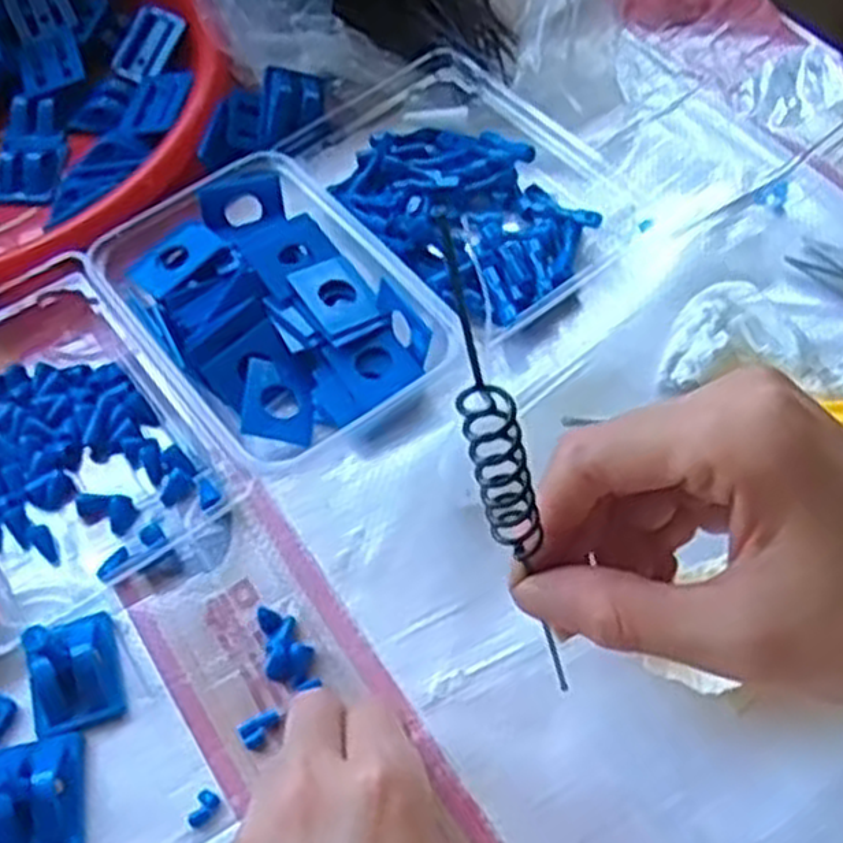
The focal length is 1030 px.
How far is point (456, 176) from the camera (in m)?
0.502
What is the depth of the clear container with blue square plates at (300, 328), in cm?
47.2
